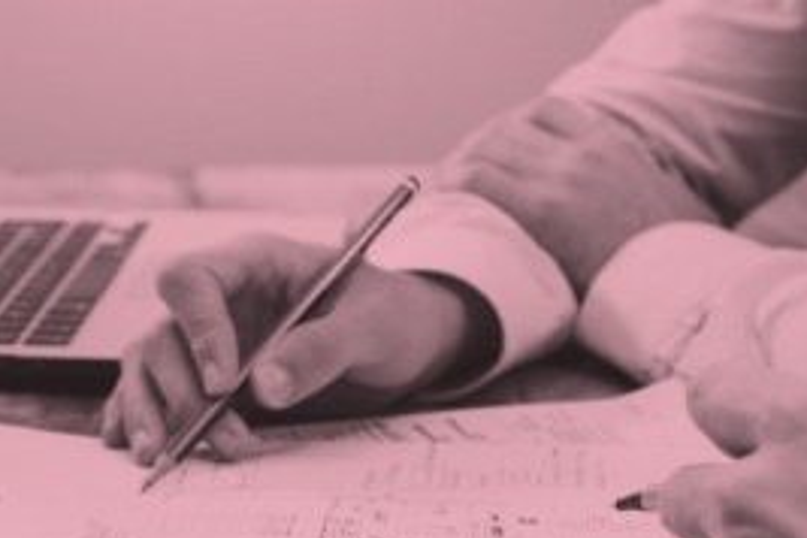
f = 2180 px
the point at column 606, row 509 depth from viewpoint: 65.2 centimetres.
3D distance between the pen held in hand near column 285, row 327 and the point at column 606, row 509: 12.7 centimetres.
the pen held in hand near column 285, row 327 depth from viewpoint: 71.6 centimetres.
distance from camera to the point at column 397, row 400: 75.2 centimetres.
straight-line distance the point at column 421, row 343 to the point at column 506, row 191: 14.2 centimetres.
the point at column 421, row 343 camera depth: 74.5 centimetres.
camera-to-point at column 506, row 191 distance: 86.2 centimetres.
